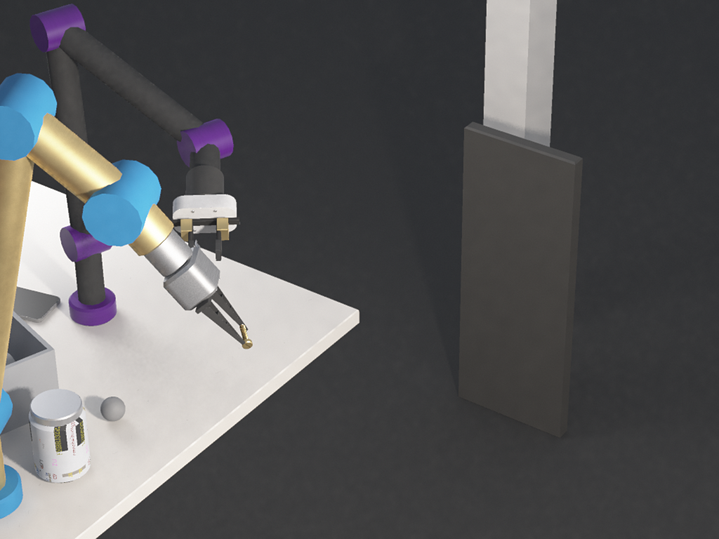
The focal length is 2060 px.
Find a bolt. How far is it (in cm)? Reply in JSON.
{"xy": [247, 341], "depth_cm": 285.5}
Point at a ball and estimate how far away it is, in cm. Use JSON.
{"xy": [112, 408], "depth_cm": 328.4}
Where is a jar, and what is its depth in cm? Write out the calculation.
Pixel: (59, 436)
Edge pixels: (54, 389), (64, 482)
Apparent size = sqrt((64 - 54)^2 + (482 - 389)^2) = 94 px
Physical size ≈ 14.5 cm
Depth = focal length * physical size / apparent size = 2060 * 14.5 / 94 = 317.8 cm
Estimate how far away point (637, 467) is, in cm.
455.7
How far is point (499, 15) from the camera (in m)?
4.543
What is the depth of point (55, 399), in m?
3.151
